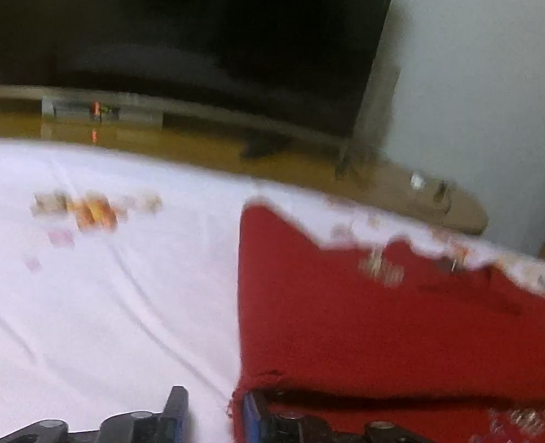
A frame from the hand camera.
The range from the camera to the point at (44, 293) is 20 cm.
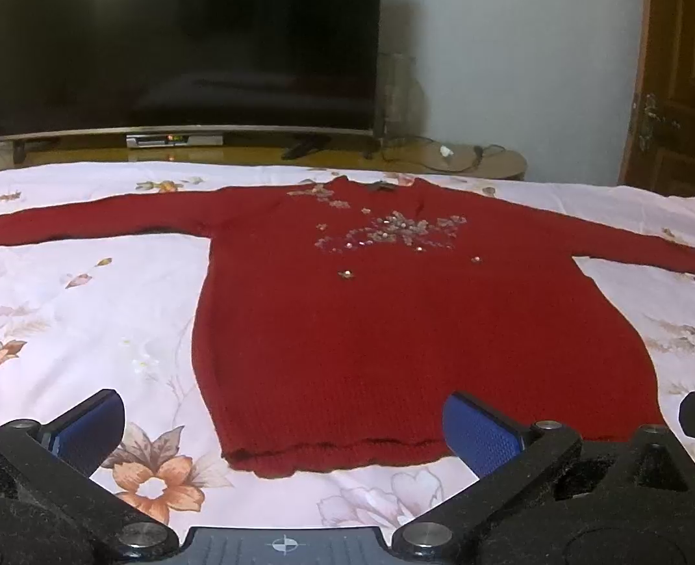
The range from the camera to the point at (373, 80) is 122 cm.
